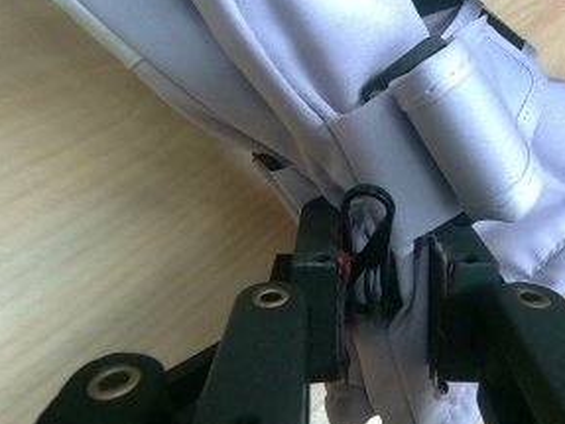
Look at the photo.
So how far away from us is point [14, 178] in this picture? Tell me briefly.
The range from the camera to point [14, 178] is 6.4in.
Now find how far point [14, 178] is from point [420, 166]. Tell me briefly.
Measured in 3D, the distance from point [420, 166] to point [14, 178] is 5.7in.
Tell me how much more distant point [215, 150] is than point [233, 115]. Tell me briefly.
How much farther point [215, 150] is than point [233, 115] from the camera: 3.7in.
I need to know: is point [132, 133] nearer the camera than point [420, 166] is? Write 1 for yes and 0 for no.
0
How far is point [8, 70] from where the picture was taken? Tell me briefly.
From the viewpoint of this photo, point [8, 70] is 7.1in away.
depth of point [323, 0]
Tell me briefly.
Point [323, 0] sits 2.9in from the camera.
